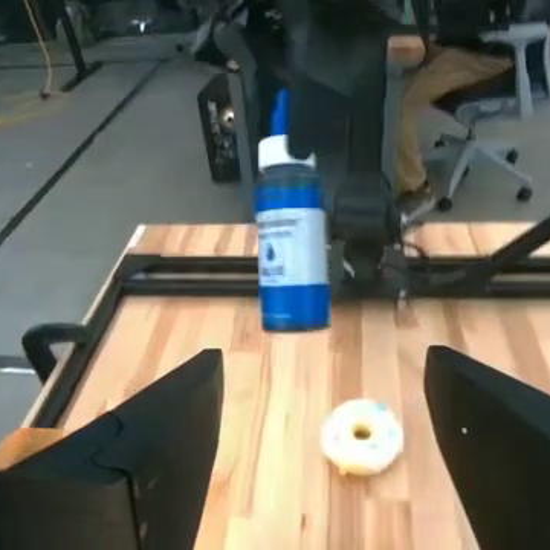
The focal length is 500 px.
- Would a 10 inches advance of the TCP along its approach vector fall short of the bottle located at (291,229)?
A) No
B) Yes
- A
